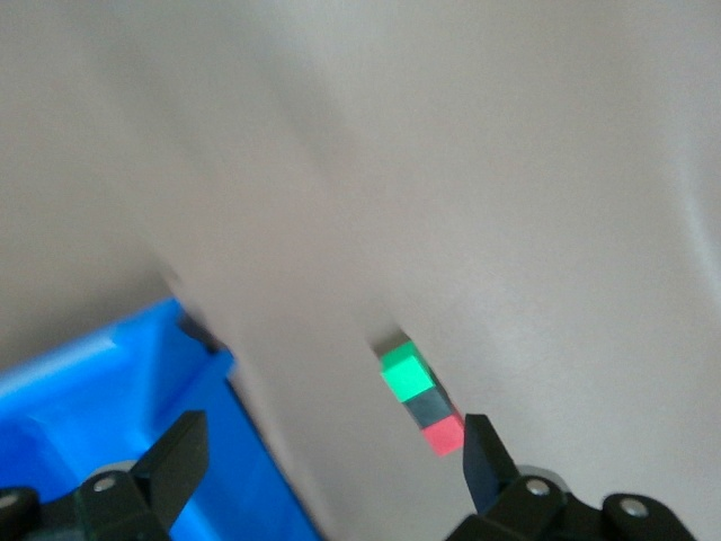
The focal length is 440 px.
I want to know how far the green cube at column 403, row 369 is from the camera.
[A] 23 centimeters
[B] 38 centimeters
B
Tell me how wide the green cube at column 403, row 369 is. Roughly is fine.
4 centimeters.
